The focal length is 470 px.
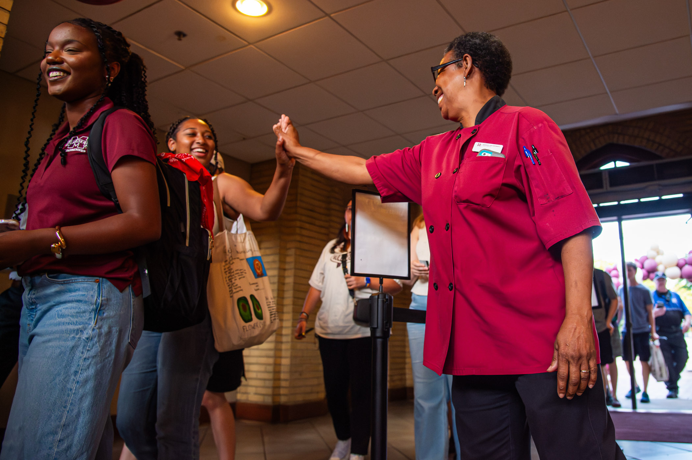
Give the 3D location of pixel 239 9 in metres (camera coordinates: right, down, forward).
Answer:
(-0.77, -1.59, 3.35)

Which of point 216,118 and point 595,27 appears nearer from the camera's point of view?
point 595,27

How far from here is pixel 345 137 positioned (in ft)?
18.6

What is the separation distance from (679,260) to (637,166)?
5.11 feet

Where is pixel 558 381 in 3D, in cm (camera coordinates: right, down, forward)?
(48, 35, 106)

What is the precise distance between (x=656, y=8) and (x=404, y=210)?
111 inches

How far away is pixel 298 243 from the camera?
6051 mm

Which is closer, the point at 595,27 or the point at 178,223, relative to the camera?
the point at 178,223

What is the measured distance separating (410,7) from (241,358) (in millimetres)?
2593

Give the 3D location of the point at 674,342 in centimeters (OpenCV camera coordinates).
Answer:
(446, 154, 634)

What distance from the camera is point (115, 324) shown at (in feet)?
3.48

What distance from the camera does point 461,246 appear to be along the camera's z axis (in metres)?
1.26

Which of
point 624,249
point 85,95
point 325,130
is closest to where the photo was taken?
point 85,95

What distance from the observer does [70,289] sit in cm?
104

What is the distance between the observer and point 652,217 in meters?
6.41

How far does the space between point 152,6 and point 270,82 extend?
128 cm

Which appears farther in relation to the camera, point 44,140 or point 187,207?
point 44,140

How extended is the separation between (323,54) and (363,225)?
101 inches

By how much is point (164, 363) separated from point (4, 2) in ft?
7.14

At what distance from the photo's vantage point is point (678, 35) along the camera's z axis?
3.62m

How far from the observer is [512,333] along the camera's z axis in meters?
1.16

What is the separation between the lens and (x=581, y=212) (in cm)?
112

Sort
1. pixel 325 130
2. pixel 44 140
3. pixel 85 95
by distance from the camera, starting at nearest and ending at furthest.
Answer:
1. pixel 85 95
2. pixel 44 140
3. pixel 325 130
